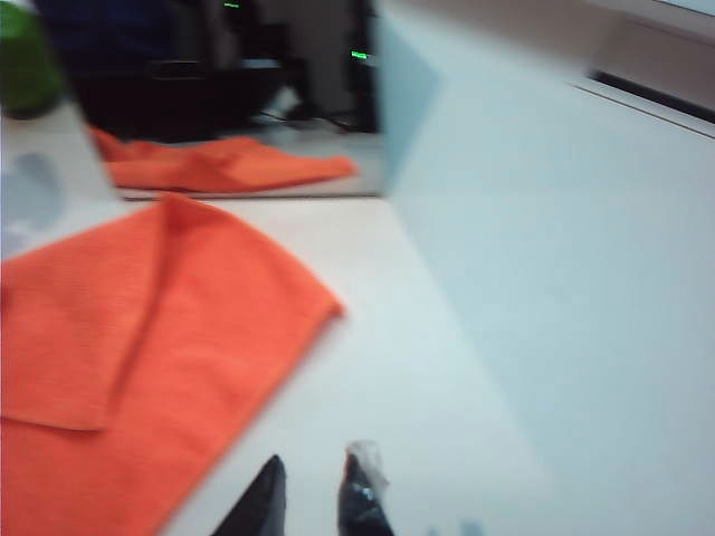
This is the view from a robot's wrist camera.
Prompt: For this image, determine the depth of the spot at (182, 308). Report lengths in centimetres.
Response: 32.4 centimetres.

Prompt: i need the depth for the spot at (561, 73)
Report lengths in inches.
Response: 17.6 inches.

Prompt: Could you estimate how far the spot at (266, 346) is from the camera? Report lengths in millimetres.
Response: 303 millimetres.

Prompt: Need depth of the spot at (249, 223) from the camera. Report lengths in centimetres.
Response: 36.0 centimetres.

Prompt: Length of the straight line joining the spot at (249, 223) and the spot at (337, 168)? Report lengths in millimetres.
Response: 74 millimetres.

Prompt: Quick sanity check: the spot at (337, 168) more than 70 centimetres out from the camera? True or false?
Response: False.

